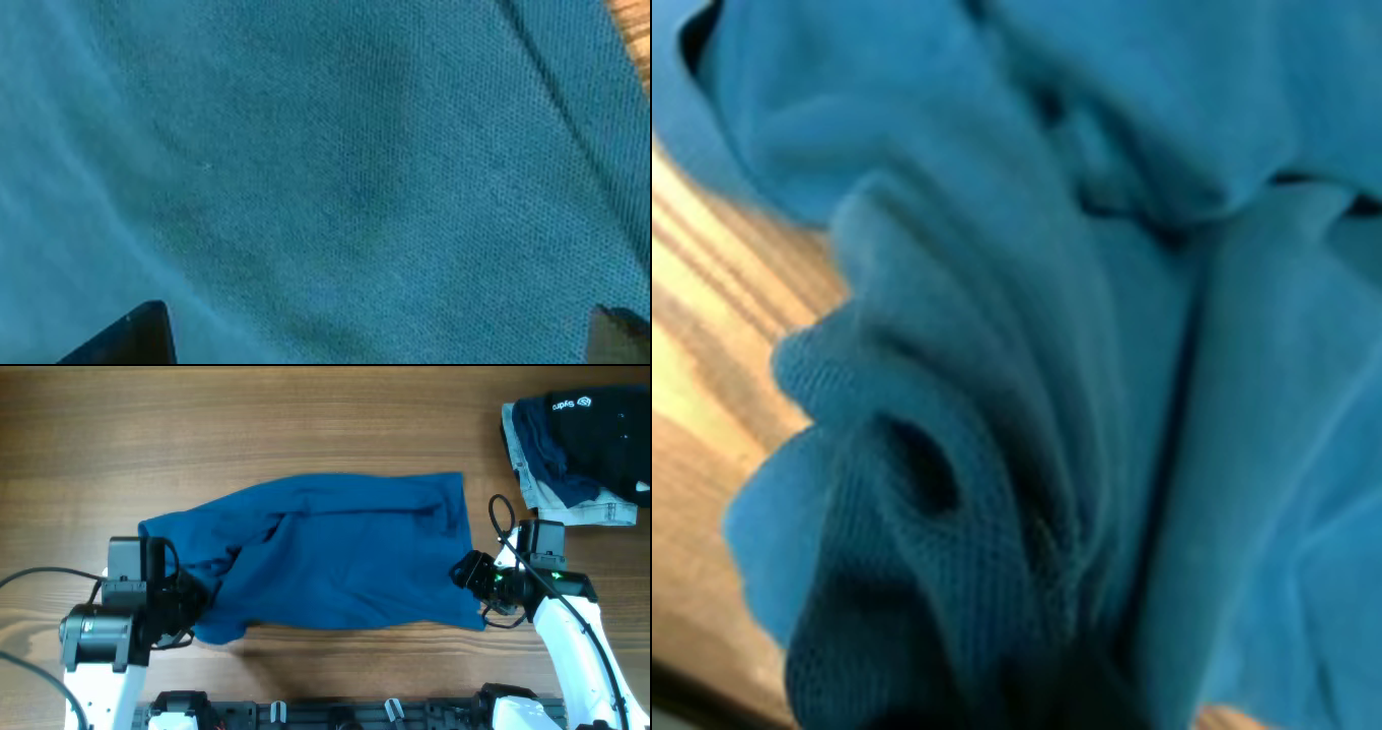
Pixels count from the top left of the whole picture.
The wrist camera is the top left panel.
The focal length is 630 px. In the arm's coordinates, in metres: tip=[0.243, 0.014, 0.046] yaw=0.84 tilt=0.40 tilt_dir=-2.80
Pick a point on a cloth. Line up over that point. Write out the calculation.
Cloth: at (265, 87)
Going straight down, the gripper lands at: (480, 198)
Error right in the image ≈ -0.058 m
Error up in the image ≈ 0.022 m
Image right, in the arm's axes = (cos(yaw), sin(yaw)) = (cos(0.84), sin(0.84)) = (0.667, 0.745)
Image up, in the arm's axes = (-sin(yaw), cos(yaw)) = (-0.745, 0.667)
Move = error right × image right + error up × image up = -0.058 × (0.667, 0.745) + 0.022 × (-0.745, 0.667) = (-0.055, -0.029) m
Goal = tip + move = (0.243, 0.014) + (-0.055, -0.029) = (0.188, -0.015) m
Distance to move = √((-0.055)² + (-0.029)²) = 0.062 m
Already lined up (within 0.02 m)? 0.062 ≥ 0.02, so no
